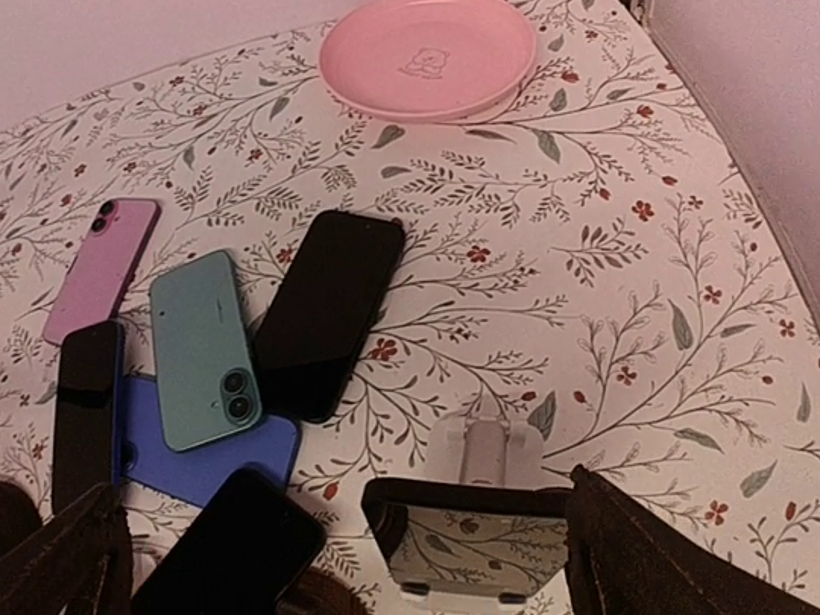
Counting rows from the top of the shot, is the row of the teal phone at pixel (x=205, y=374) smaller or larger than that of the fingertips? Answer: Smaller.
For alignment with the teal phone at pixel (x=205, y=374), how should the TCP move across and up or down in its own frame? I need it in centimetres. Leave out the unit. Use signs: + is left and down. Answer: +8.8, +12.3
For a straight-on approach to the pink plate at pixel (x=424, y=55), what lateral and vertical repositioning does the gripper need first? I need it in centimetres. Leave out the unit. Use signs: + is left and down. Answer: -7.8, -5.8
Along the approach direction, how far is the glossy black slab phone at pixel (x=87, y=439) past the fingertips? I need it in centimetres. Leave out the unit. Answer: 16.6
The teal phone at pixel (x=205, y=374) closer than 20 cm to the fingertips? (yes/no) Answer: No.
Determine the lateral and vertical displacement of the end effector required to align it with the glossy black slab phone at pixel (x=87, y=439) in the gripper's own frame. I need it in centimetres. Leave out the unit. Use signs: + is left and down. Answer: +17.6, +16.4
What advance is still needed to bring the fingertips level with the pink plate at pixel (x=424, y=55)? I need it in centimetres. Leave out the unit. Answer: 42.7
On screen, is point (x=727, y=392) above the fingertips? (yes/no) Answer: Yes.
